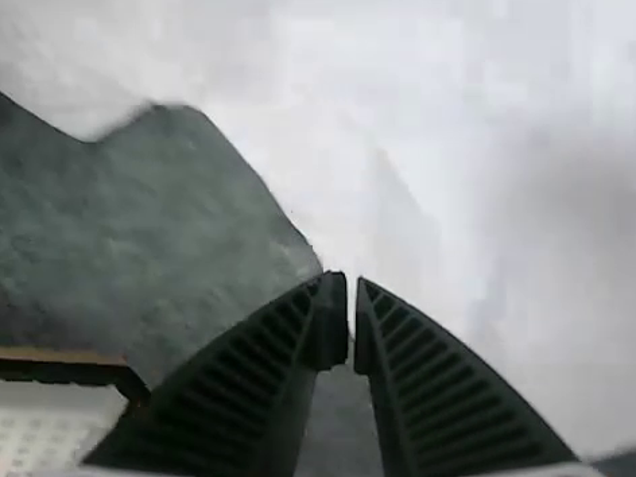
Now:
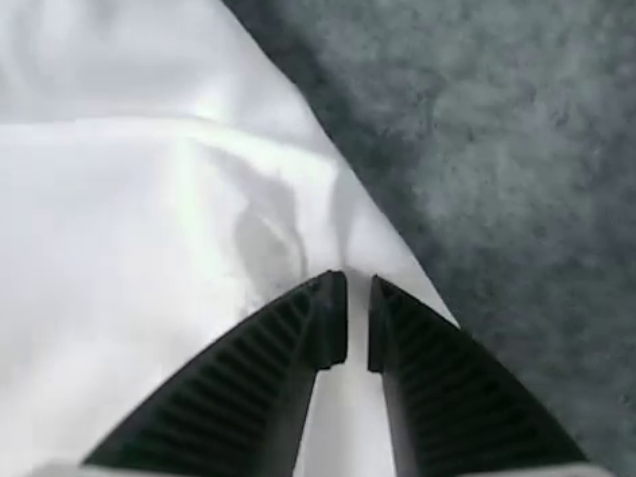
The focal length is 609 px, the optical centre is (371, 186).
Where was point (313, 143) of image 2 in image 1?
out of view
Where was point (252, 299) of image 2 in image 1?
out of view
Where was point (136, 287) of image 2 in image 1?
out of view
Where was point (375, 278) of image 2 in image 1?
moved
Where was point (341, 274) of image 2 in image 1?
moved
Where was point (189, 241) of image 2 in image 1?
out of view
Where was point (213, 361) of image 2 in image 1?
on the gripper
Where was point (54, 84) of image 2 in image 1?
out of view
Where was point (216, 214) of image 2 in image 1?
out of view
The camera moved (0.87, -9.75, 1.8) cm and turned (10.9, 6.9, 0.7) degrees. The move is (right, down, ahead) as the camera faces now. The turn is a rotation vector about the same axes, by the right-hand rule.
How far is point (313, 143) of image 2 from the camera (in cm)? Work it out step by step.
Match in image 1: out of view, so can't triangulate
Depth by eye ≈ 13.6 cm
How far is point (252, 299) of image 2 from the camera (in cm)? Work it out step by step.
Match in image 1: out of view, so can't triangulate
Depth by eye ≈ 14.3 cm
